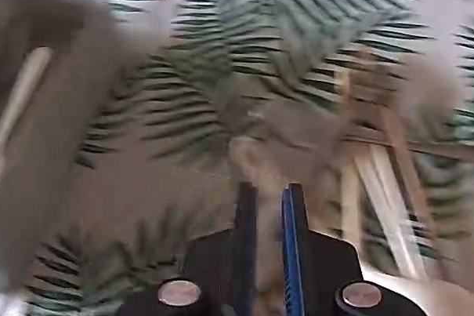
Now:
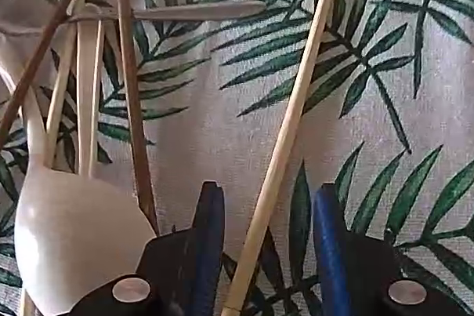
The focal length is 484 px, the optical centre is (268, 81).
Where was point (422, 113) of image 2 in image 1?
out of view
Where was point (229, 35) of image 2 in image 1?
out of view
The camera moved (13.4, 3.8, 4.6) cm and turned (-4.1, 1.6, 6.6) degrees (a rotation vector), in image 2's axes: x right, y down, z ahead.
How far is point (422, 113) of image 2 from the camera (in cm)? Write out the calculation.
Match in image 1: out of view, so can't triangulate
Depth ≈ 16.4 cm
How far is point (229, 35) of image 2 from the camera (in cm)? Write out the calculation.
Match in image 1: out of view, so can't triangulate
Depth ≈ 20.1 cm
